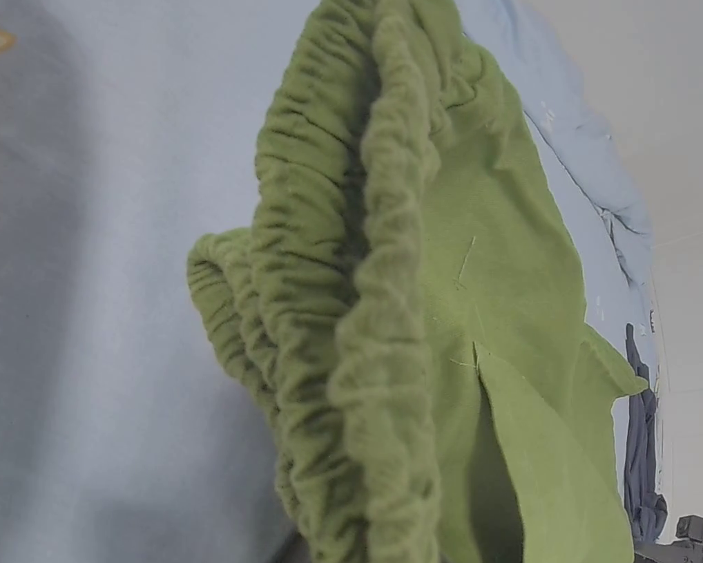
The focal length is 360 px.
In this image, the depth of point (124, 174) is roughly 100 millimetres.
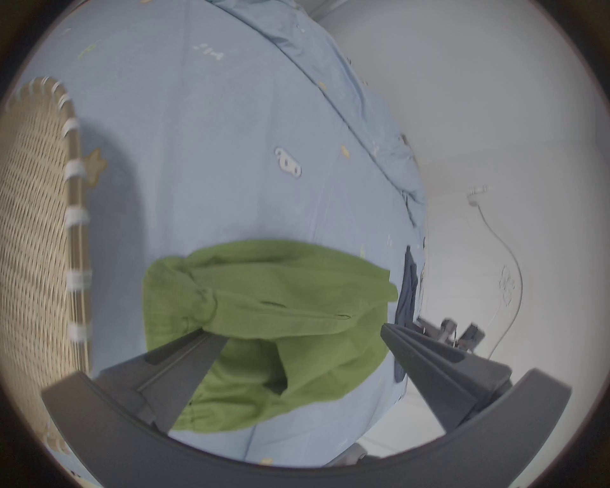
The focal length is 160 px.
In this image, the depth of point (373, 201) is roughly 426 millimetres.
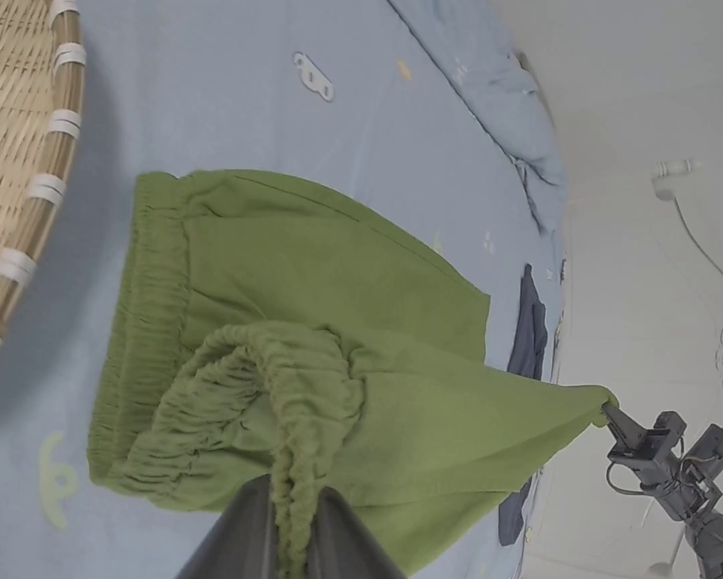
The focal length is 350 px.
In this image, the depth of point (476, 14) is roughly 570 millimetres.
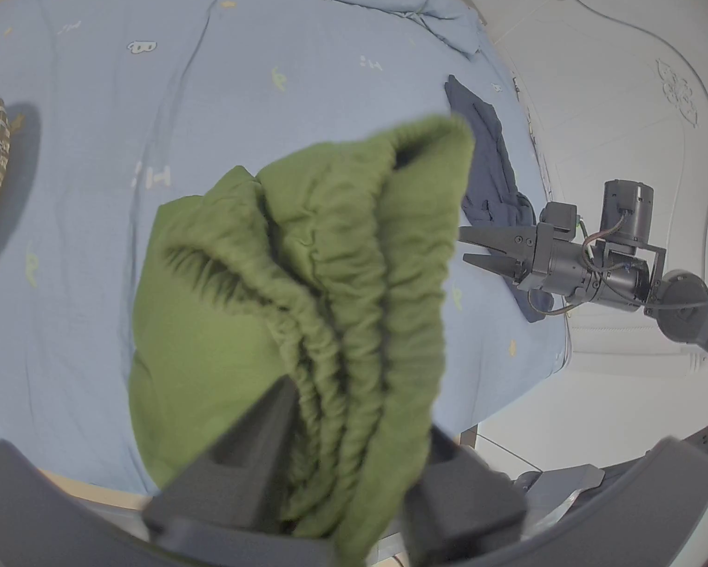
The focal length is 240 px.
In this image, the depth of point (140, 166) is roughly 195 millimetres.
